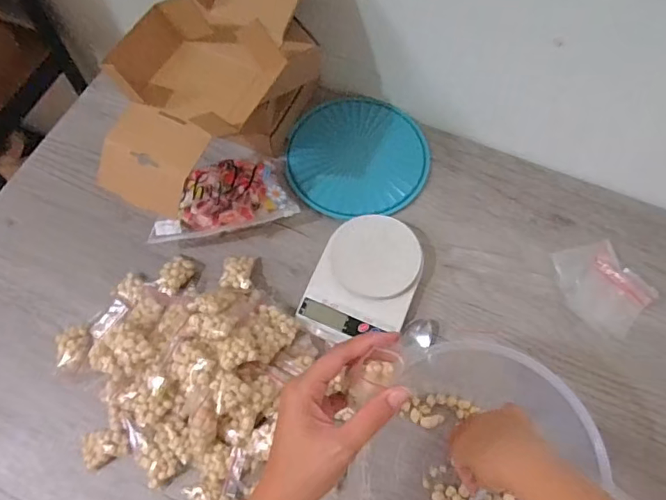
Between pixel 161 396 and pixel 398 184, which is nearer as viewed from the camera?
pixel 161 396

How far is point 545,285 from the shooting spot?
2.176 ft

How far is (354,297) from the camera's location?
0.645 metres

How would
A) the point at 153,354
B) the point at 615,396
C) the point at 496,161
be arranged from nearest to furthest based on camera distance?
the point at 153,354 < the point at 615,396 < the point at 496,161

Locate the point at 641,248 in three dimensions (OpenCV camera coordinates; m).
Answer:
(0.420, -0.003, 0.677)

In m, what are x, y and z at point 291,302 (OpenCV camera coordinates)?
(-0.053, 0.069, 0.665)

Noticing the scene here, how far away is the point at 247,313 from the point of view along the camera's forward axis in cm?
60.6

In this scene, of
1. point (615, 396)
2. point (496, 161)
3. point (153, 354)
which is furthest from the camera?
point (496, 161)

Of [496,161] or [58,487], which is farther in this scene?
[496,161]

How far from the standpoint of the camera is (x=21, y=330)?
654 mm

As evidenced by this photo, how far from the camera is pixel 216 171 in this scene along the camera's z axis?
26.91 inches

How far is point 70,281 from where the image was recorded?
681mm

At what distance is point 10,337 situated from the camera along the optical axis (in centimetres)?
65.8

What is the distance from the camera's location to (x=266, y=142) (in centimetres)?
73.1

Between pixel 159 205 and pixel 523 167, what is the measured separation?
1.703 feet

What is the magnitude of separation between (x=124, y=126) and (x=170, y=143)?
51 millimetres

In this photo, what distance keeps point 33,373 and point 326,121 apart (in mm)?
516

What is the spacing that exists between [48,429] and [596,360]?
680 mm

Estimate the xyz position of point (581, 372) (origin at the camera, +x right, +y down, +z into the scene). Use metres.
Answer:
(0.317, 0.155, 0.638)

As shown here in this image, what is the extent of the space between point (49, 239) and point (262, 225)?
11.70 inches

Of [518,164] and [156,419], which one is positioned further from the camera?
[518,164]

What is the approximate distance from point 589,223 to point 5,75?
1.003 metres

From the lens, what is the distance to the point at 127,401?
22.79 inches
